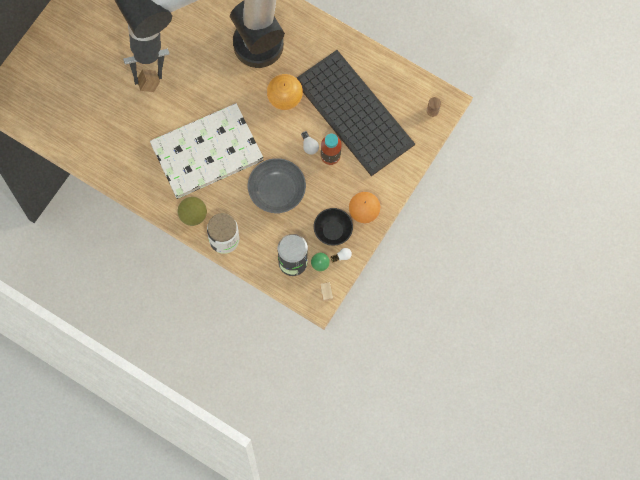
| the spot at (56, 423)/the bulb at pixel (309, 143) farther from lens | The spot at (56, 423). |
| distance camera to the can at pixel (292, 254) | 3.0 meters. |
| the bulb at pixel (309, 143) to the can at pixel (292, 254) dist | 0.3 meters. |
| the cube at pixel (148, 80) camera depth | 3.1 meters. |
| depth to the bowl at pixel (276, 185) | 3.2 meters. |
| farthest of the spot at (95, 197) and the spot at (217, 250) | The spot at (95, 197). |
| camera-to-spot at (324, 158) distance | 3.2 meters. |
